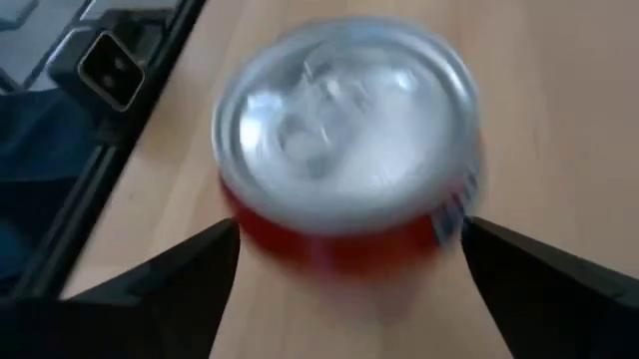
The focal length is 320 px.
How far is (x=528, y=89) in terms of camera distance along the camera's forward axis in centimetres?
21.5

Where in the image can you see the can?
(344, 140)

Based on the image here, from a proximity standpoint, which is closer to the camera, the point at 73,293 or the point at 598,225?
the point at 598,225

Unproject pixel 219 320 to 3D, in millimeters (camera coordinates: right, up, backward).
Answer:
(-28, -40, -90)

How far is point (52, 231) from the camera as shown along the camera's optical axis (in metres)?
0.21

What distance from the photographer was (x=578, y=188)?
0.18 m

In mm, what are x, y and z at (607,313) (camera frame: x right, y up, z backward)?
(53, -25, -59)

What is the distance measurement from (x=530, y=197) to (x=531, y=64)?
107mm

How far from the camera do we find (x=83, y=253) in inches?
8.17

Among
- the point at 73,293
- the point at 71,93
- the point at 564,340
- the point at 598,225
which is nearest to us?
the point at 564,340

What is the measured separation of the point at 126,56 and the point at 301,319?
0.733 ft

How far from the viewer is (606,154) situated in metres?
0.18

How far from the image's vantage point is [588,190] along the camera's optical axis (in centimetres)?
17.5

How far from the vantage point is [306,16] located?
0.972ft

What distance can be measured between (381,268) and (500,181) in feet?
0.28

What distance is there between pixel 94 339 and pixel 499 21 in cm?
30.6

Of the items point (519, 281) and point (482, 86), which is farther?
point (482, 86)

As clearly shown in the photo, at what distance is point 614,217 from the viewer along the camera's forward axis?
166mm
